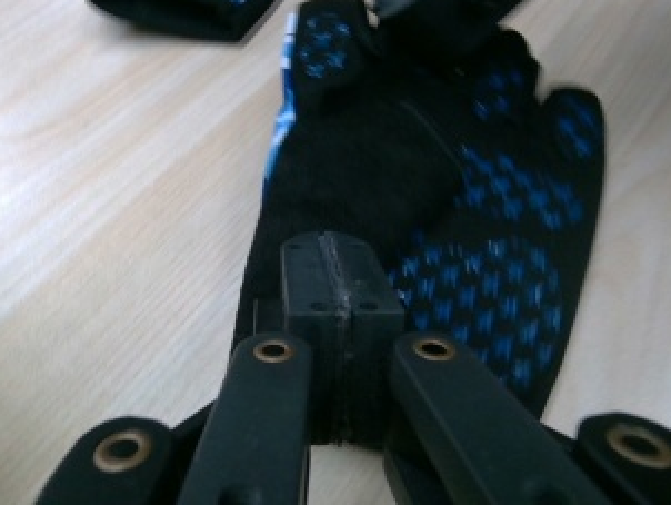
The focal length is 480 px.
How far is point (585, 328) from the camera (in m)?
0.125
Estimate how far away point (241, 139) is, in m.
0.169
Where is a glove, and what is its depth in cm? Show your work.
Pixel: (185, 3)
Edge pixels: (98, 6), (267, 6)
Size in the image = 267 − 98 = 169 px
Physical size ≈ 6.8 cm
Depth = focal length × physical size / size in the image = 480 × 6.8 / 169 = 19.3 cm
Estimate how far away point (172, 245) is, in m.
0.148
